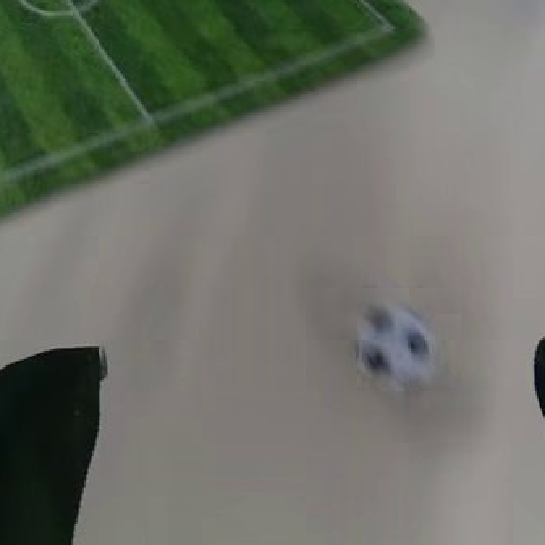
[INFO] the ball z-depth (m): 0.189
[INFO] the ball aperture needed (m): 0.022
